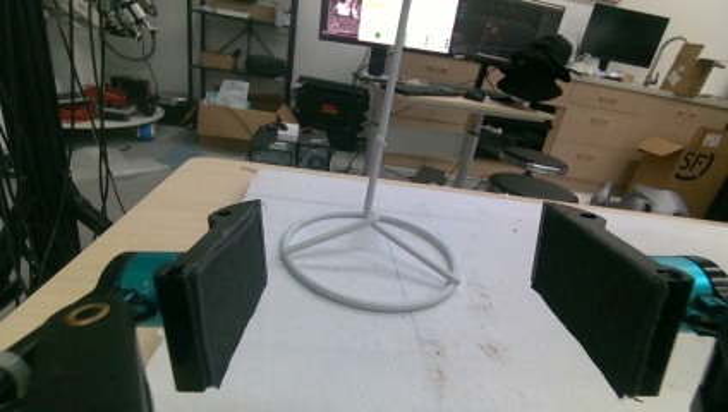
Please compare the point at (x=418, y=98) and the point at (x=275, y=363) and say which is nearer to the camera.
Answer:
The point at (x=275, y=363).
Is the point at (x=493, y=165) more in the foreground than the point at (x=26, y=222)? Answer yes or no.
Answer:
No.
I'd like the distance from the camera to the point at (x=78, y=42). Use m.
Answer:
Roughly 2.22 m.
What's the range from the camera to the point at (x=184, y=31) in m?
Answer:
Roughly 2.81 m.
